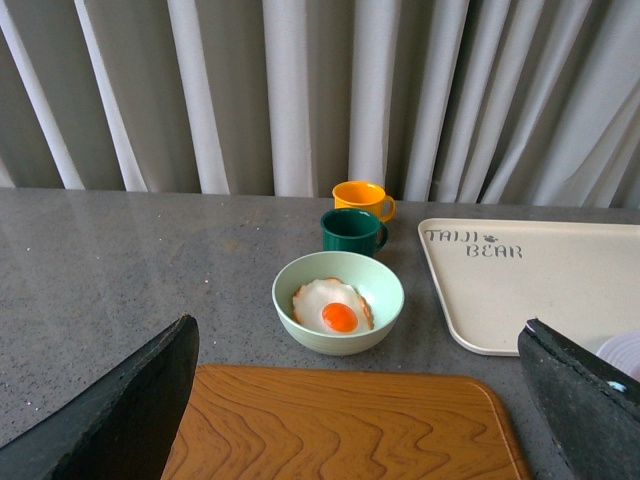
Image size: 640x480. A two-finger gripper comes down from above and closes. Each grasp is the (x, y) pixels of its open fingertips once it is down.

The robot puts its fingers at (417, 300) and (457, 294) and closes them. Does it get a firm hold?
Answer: Yes

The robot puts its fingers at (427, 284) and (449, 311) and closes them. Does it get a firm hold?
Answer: No

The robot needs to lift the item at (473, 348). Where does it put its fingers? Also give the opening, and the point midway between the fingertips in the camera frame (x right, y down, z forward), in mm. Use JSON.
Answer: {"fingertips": [[425, 298], [449, 294]], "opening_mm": 30, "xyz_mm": [137, 59, 461]}

